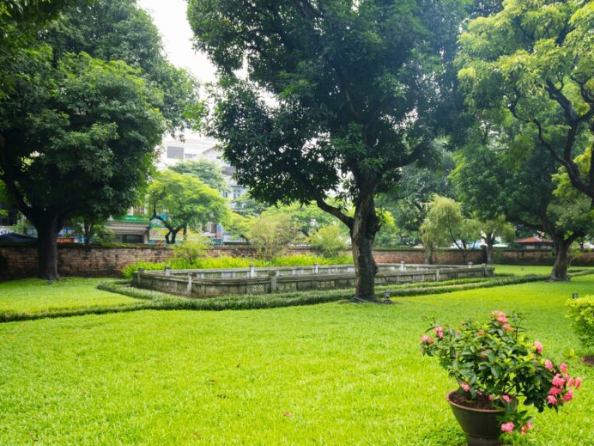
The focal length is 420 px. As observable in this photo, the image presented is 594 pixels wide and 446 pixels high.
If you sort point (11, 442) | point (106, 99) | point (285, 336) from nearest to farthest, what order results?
point (11, 442), point (285, 336), point (106, 99)

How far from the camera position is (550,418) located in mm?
3662

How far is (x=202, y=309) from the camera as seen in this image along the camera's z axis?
10.5 meters

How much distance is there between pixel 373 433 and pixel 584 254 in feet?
113

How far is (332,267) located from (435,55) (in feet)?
40.0

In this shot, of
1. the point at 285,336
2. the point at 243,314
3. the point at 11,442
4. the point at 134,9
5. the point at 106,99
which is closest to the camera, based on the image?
the point at 11,442

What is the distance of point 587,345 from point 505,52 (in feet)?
23.2

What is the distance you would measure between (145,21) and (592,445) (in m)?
21.0

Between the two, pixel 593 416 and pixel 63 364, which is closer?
pixel 593 416

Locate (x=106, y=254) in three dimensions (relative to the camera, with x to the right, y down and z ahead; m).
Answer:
(-8.88, 1.54, 20.63)

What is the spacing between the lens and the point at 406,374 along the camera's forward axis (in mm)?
4987

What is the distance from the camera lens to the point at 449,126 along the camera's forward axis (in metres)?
11.3

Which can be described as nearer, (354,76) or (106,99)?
(354,76)

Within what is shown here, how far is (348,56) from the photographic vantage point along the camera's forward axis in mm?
10054

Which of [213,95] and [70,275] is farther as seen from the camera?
[70,275]

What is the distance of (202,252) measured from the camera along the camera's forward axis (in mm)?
20064

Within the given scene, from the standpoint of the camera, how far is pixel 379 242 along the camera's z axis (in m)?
40.5

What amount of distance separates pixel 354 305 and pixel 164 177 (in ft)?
70.5

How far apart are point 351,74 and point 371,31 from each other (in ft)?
5.11

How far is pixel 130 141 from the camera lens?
53.7ft

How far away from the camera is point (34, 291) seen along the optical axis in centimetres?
1436

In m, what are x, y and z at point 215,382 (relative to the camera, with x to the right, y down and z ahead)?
(-0.91, 1.82, 4.81)

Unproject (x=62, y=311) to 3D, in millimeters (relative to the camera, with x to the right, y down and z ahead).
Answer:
(-5164, 1978, 9711)
